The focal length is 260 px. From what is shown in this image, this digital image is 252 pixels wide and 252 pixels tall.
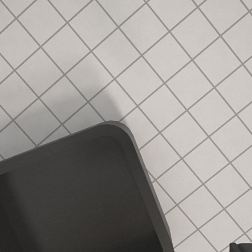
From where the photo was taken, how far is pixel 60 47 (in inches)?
6.94

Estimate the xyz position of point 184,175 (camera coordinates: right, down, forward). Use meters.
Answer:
(0.040, 0.034, 0.181)

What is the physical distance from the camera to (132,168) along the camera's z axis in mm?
159

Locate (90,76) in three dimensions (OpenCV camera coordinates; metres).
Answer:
(-0.024, -0.033, 0.177)

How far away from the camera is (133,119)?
0.179m

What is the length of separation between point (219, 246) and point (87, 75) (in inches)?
5.97

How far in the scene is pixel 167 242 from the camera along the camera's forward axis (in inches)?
6.41

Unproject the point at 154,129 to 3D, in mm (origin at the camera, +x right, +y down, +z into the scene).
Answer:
(20, 2, 179)

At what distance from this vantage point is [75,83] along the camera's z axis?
0.178 meters

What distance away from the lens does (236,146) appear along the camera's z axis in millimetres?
176

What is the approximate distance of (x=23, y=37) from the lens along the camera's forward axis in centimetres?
17.7

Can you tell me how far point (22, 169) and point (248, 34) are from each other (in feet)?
0.577

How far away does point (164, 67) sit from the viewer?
0.174 meters

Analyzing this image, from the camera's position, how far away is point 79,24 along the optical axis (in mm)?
174
